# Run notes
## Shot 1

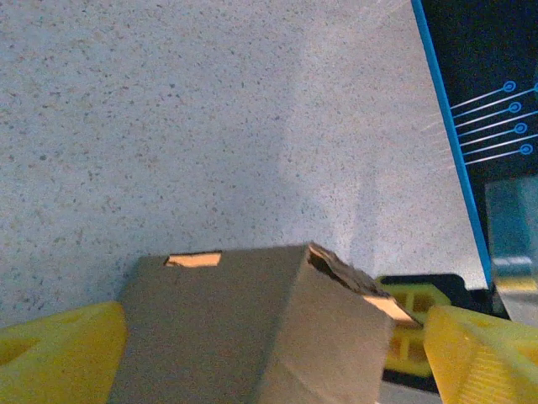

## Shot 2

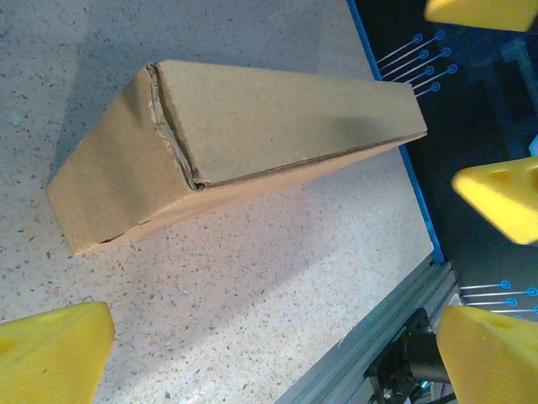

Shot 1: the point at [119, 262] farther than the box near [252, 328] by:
11.8 centimeters.
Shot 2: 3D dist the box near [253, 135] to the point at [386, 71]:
71.7 centimeters.
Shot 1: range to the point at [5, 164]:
18.9 centimeters.
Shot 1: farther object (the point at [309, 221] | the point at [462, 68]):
The point at [462, 68].
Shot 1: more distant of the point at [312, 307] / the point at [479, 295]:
The point at [479, 295].
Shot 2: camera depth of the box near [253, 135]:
13.9 centimeters.
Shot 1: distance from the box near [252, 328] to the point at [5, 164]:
18.4 centimeters.
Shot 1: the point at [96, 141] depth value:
22.1 centimeters.
